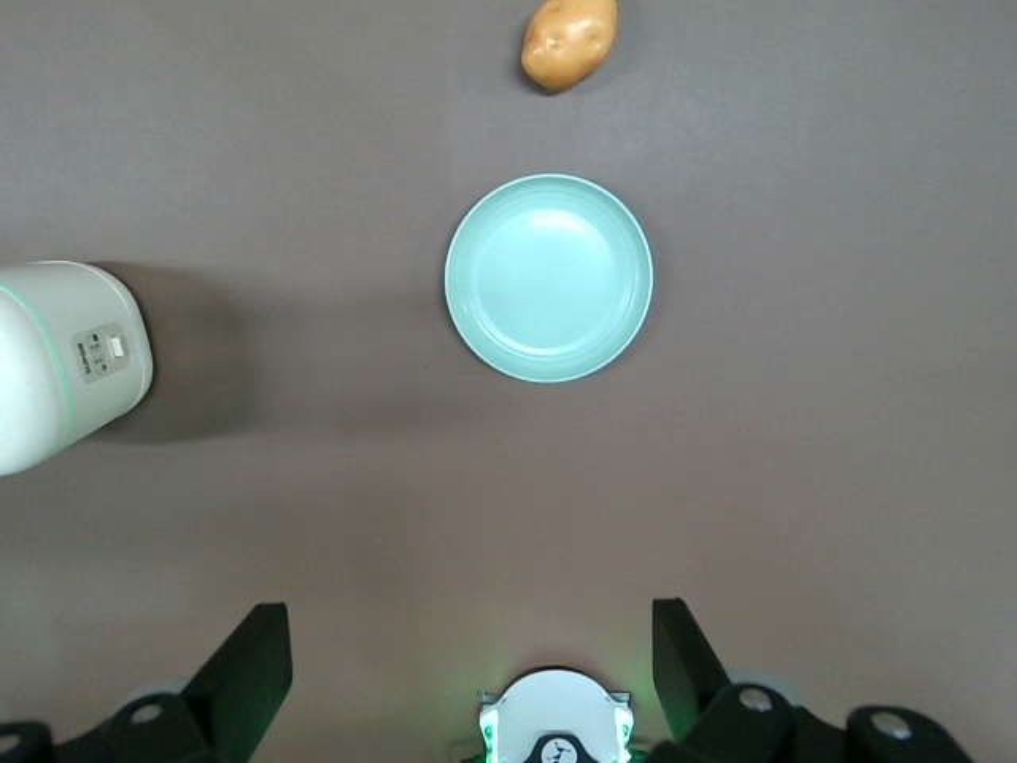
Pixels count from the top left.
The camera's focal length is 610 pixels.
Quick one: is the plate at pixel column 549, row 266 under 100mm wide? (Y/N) N
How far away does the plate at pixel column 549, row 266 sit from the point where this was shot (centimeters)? 58.9
